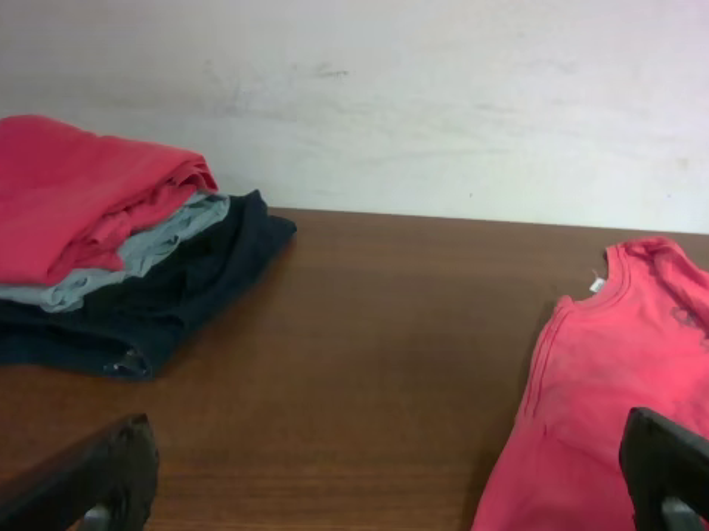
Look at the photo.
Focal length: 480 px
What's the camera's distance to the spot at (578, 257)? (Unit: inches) 21.4
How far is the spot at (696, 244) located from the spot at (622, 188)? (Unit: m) 0.122
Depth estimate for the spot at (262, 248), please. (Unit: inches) 18.8
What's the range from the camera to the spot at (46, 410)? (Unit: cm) 32.4
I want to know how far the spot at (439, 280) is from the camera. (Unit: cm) 48.6
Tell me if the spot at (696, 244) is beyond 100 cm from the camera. no
